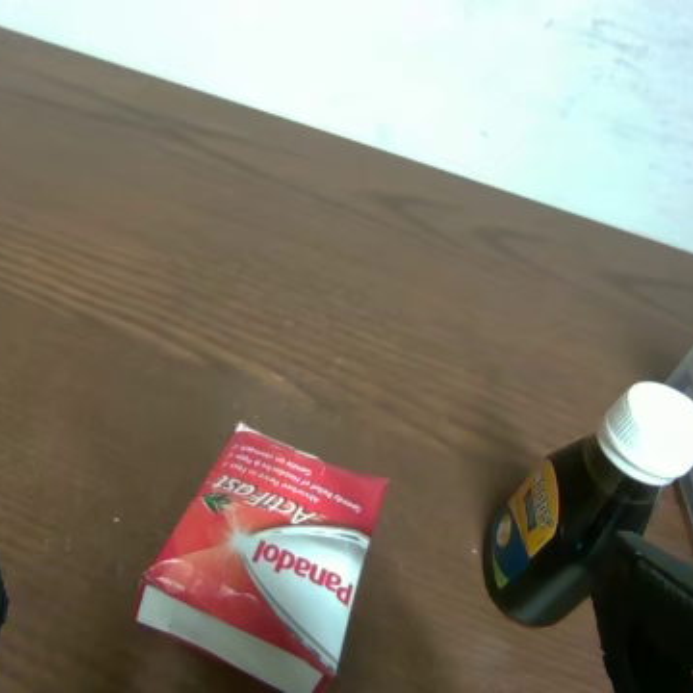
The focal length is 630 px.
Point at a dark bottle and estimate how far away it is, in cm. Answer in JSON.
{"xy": [590, 493], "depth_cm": 22.1}
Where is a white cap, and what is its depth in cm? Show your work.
Position in the image: (657, 434)
Edge pixels: (619, 398), (690, 469)
Size in the image = √((690 − 619)² + (469 − 398)²) = 100 px
True size ≈ 3.1 cm
Distance = focal length × true size ÷ size in the image = 630 × 3.1 ÷ 100 = 19.5 cm
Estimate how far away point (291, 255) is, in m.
0.432
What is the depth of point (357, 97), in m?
0.575
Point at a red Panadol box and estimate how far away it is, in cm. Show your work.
Position in the image: (251, 578)
Edge pixels: (178, 526), (355, 592)
Size in the image = √((355 − 178)² + (592 − 526)²) = 189 px
True size ≈ 6.7 cm
Distance = focal length × true size ÷ size in the image = 630 × 6.7 ÷ 189 = 22.3 cm
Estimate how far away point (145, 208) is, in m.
0.436
